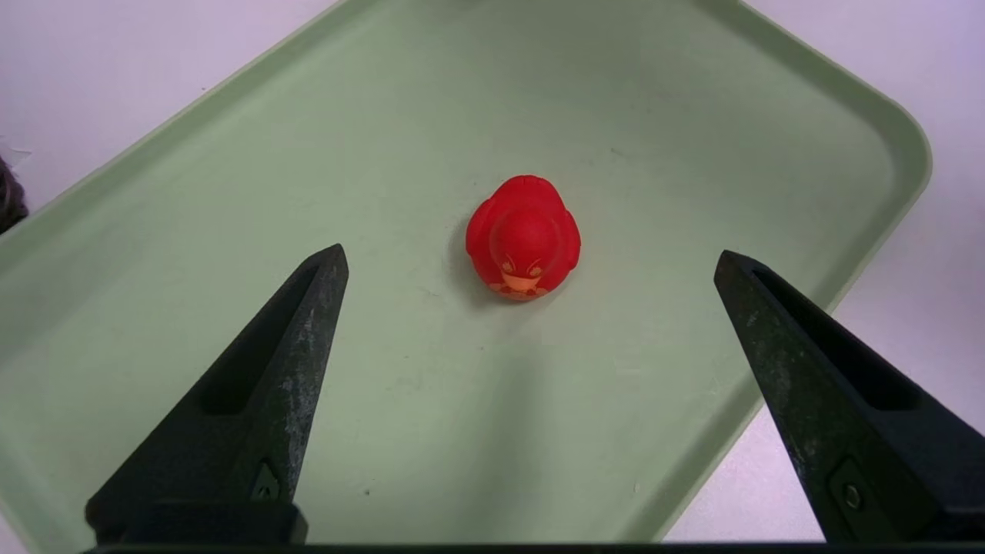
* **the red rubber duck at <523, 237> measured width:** 4 cm
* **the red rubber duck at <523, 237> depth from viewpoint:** 17 cm
